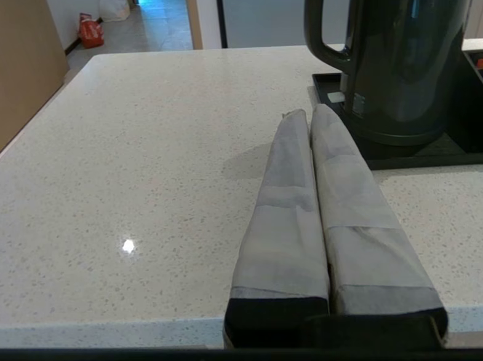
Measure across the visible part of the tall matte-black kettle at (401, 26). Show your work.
Real span ≈ 18.3 cm
Edge pixels: (304, 4), (461, 41)
Apparent span = √((461 - 304)² + (41 - 4)²) = 161 px
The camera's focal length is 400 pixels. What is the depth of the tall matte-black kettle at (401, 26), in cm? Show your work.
Depth = focal length · real span / apparent span = 400 · 18.3 / 161 = 45.5 cm
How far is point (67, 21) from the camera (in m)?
3.467
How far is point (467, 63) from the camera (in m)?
0.521
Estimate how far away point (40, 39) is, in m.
2.650
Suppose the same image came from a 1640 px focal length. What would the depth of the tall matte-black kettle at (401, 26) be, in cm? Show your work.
Depth = focal length · real span / apparent span = 1640 · 18.3 / 161 = 186.4 cm
